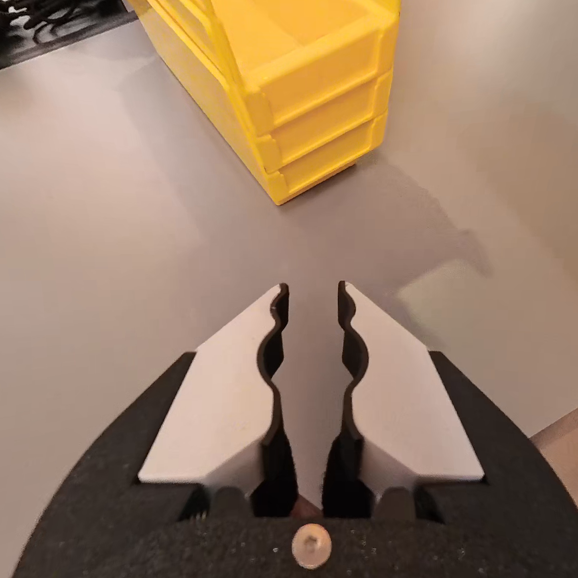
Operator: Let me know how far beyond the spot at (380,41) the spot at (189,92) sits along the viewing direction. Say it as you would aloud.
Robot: fifteen centimetres
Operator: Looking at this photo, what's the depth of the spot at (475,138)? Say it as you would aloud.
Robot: twenty-eight centimetres
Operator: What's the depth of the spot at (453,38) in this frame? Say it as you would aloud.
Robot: thirty-four centimetres
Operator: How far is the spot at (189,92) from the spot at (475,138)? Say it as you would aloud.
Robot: twenty-six centimetres
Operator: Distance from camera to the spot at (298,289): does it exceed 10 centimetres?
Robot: yes
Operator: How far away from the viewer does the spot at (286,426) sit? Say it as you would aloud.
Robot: nineteen centimetres
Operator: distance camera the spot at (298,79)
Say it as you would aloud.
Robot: eighteen centimetres
